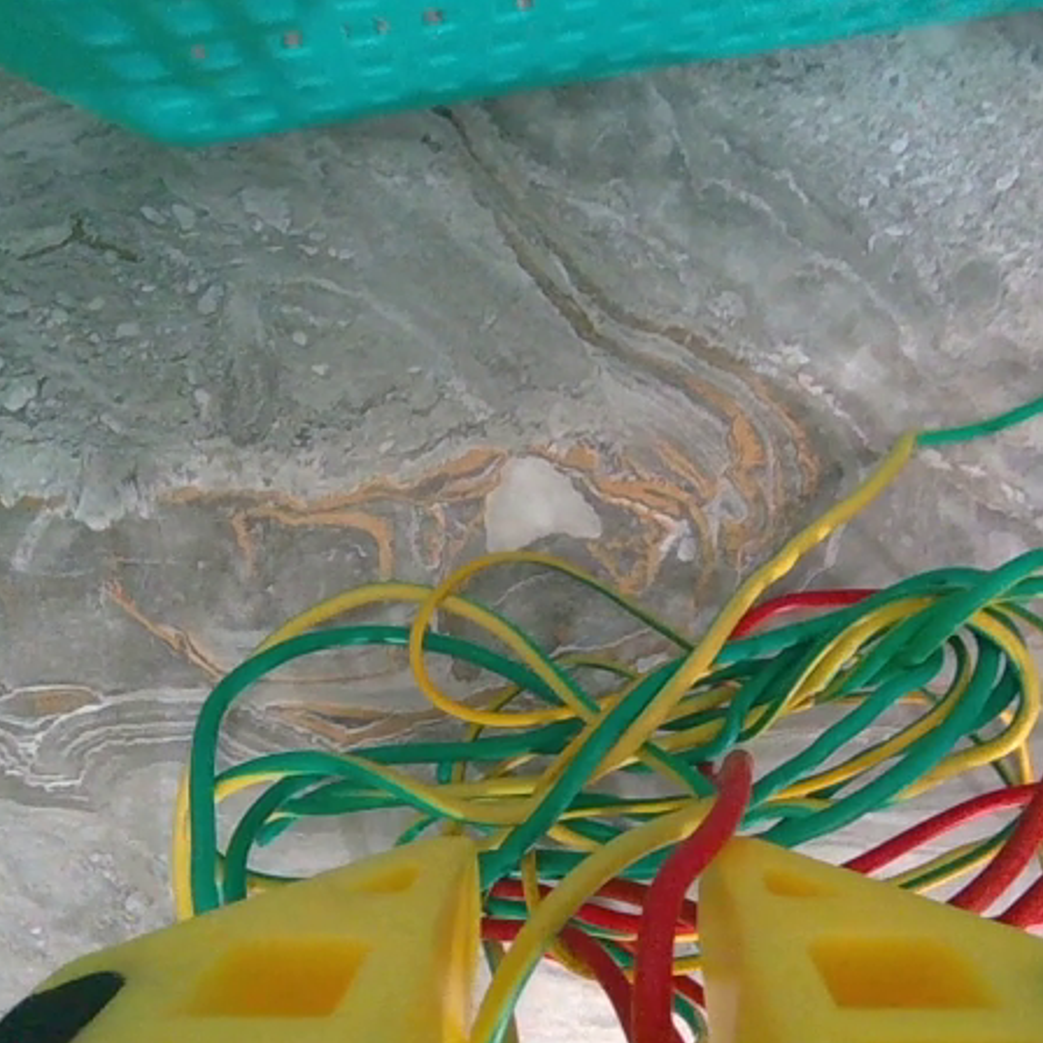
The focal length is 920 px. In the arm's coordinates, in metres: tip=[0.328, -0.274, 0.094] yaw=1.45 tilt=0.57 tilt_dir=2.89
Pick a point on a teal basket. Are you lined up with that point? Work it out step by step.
Teal basket: pixel (187, 64)
Going straight down, the gripper lands at: (587, 887)
Error right in the image ≈ -0.054 m
Error up in the image ≈ 0.106 m
Image right, in the arm's axes = (cos(yaw), sin(yaw)) = (cos(1.45), sin(1.45)) = (0.121, 0.993)
Image up, in the arm's axes = (-sin(yaw), cos(yaw)) = (-0.993, 0.121)
Move = error right * image right + error up * image up = -0.054 * (0.121, 0.993) + 0.106 * (-0.993, 0.121) = (-0.112, -0.041) m
Goal = tip + move = (0.328, -0.274) + (-0.112, -0.041) = (0.216, -0.315) m
Distance to move = sqrt((-0.112)^2 + (-0.041)^2) = 0.119 m
Lined up (within 0.02 m)? 0.119 >= 0.02, so no
